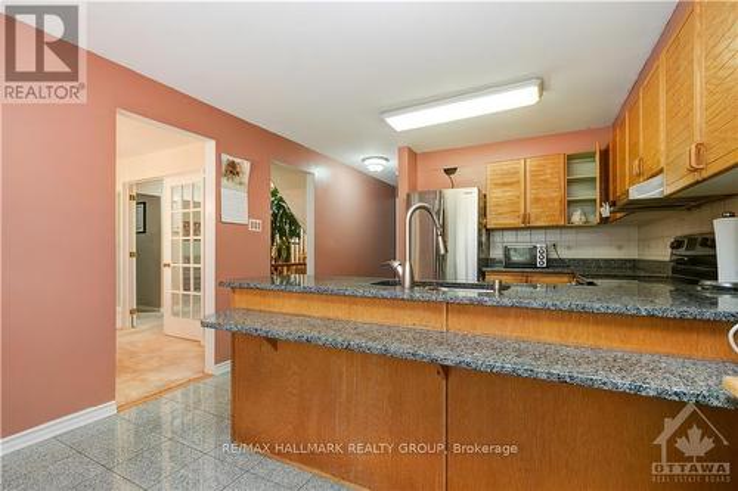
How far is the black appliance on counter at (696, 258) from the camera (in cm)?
211.3
